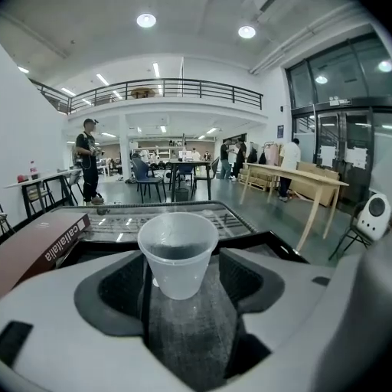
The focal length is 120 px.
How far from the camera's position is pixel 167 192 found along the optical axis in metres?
2.51

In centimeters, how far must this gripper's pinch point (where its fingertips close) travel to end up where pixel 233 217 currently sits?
21.1

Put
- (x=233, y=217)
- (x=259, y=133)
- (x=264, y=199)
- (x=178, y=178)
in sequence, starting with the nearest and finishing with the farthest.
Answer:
(x=233, y=217), (x=264, y=199), (x=178, y=178), (x=259, y=133)

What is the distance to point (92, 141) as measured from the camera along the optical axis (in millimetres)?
1415

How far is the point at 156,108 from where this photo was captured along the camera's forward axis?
2.91 m

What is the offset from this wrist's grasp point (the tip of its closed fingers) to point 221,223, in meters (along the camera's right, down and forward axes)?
(0.069, 0.012, 0.165)

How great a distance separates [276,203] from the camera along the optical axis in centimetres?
223.4

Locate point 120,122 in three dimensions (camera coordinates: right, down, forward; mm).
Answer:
(-2309, -2316, 2768)

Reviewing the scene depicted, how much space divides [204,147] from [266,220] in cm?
467.2

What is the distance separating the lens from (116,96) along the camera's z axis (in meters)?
2.65

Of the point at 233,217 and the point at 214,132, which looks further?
the point at 214,132

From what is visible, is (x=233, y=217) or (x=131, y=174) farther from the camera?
(x=131, y=174)

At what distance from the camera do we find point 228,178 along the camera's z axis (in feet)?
14.89

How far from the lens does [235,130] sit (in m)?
5.10

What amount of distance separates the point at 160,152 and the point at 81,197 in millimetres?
3272

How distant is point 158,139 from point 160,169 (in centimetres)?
151.8

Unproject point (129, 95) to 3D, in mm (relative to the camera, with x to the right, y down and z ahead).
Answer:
(-2139, -3477, 2779)

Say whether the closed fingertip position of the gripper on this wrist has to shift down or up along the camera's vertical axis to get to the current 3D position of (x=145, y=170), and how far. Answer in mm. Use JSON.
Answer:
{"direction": "up", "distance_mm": 527}

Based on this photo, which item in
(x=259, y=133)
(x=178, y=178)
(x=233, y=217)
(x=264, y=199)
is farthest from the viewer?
(x=259, y=133)

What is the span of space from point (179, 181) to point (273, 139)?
146.94 inches

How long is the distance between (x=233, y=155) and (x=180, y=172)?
2.73m

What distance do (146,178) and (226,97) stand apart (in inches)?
160.00

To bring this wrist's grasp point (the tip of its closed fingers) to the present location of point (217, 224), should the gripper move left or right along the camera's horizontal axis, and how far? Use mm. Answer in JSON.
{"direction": "right", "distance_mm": 60}

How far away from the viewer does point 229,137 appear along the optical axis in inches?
209.49

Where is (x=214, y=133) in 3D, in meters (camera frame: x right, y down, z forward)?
(0.952, -2.984, 5.180)

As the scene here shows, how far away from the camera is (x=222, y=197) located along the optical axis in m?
2.44

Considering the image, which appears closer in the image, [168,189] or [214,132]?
[168,189]
